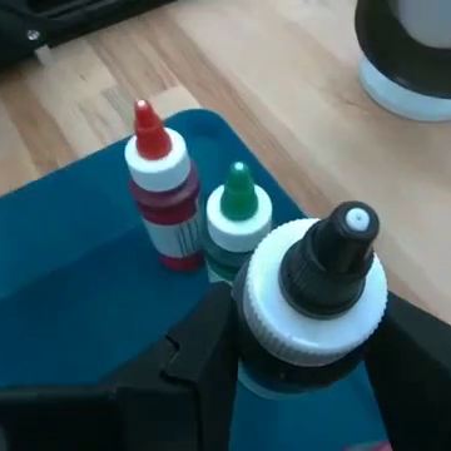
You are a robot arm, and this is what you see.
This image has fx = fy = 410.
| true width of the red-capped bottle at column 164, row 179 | 0.031 m |
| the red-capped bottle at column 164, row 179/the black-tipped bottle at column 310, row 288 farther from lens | the red-capped bottle |
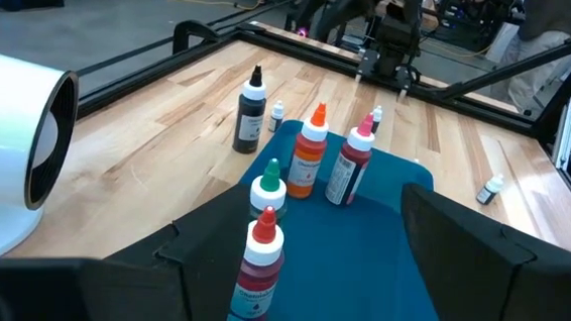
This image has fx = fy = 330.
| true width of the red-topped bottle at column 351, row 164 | 0.032 m |
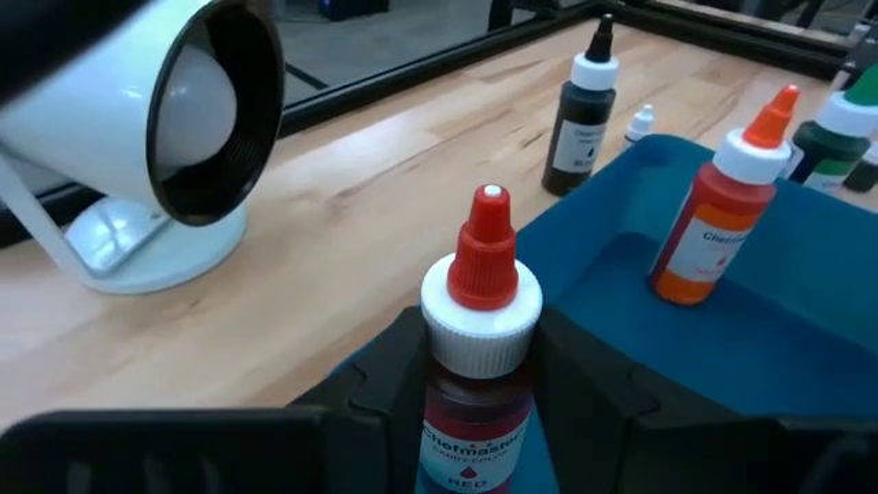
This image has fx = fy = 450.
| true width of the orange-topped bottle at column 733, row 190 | 0.033 m |
